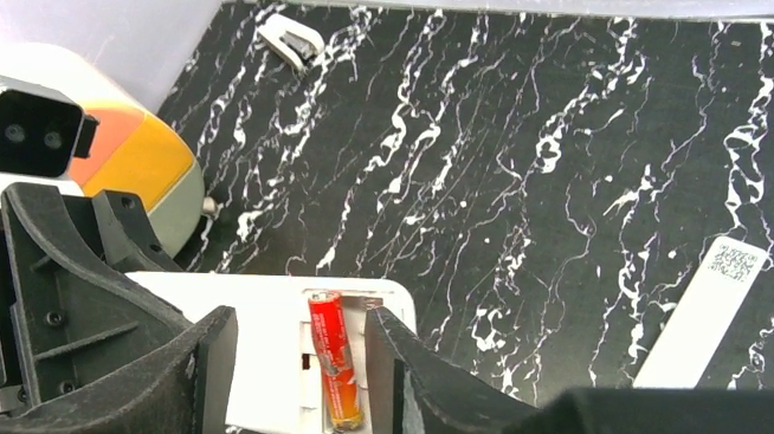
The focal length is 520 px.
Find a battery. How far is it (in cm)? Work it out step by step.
Position in the image: (329, 335)
Endpoints: (321, 291), (348, 430)
Span in the image = sqrt((348 - 321)^2 + (430 - 291)^2) = 142 px
Physical span ≈ 4.3 cm
Distance from the camera = focal length * physical span / span in the image = 520 * 4.3 / 142 = 15.7 cm
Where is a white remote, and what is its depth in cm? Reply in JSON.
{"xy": [673, 367], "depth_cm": 38.5}
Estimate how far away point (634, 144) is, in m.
0.486
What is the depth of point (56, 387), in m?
0.205
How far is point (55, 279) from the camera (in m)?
0.217
